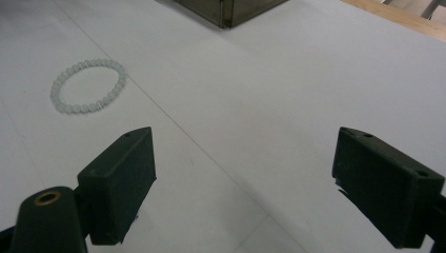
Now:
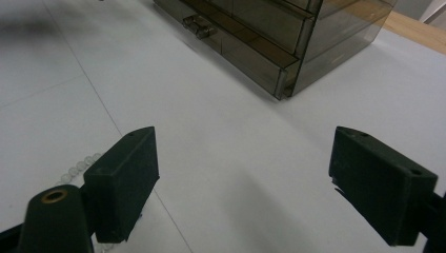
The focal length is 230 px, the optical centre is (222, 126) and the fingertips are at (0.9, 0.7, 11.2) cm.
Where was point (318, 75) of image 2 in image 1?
[252, 13]
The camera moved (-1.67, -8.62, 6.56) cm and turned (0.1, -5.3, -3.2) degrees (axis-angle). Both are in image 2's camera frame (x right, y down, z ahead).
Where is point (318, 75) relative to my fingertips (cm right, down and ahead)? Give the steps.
In image 1: (252, 13)
Lens distortion: small
Corrected for the turn = (252, 13) rotated by (-0.1, 5.3, 3.2) degrees = (280, 14)
Shift in y = 14 − 75 = -61 px
Pixels from centre = 14 − 126 = -112 px
Depth = (focal length × move down − pixels from centre × move ahead) / shift = (230 × (-8.62) − (-112) × 6.56) / (-61) = (-1982.6 − (-734.72)) / (-61) = -1247.88 / (-61) = 20.5 cm
Right of the camera = (x − centre x) × depth / focal length = (318 − 222) × 20.5 / 230 = 8.6 cm
Down from the camera = (y − centre y) × depth / focal length = (75 − 126) × 20.5 / 230 = -4.5 cm
Offset = (right, down, depth) − fingertips = (8.6, -4.5, 20.5) − (0.9, 0.7, 11.2) = (7.7, -5.2, 9.3) cm
If I closed now, would that point be between the fingertips? no
